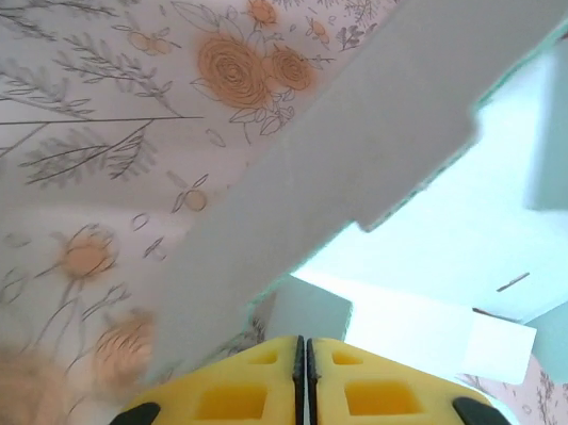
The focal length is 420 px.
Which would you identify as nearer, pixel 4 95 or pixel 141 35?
pixel 4 95

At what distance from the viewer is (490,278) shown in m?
0.215

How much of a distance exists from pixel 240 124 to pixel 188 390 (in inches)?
6.08

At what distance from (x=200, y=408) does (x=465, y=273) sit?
0.174m

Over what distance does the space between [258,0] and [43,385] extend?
22.1cm

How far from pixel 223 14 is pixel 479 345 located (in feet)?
0.766

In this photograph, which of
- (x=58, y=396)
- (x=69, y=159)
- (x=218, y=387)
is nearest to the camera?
(x=218, y=387)

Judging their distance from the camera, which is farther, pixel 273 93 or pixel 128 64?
pixel 273 93

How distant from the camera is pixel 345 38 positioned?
0.939 feet

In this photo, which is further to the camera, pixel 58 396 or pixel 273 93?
pixel 273 93

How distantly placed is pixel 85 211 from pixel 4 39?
7.0cm

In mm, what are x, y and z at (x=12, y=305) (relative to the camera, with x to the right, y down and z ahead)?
(-82, 28, 128)

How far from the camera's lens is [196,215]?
0.571 ft

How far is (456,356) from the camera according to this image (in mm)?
226

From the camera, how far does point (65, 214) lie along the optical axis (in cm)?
14.5

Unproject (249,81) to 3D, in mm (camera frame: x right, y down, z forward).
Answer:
(-18, -69, 218)

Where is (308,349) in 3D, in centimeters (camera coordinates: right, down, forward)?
(0.5, 2.8, 8.5)

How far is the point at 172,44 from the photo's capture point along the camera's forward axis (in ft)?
0.645

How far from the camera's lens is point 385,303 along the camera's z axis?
0.653 feet

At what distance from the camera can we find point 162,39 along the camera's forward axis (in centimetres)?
19.4

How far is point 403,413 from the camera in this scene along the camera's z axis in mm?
69

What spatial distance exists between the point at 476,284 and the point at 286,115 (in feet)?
0.447

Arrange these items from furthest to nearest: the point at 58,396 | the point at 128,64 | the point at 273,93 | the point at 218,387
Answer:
the point at 273,93 → the point at 128,64 → the point at 58,396 → the point at 218,387
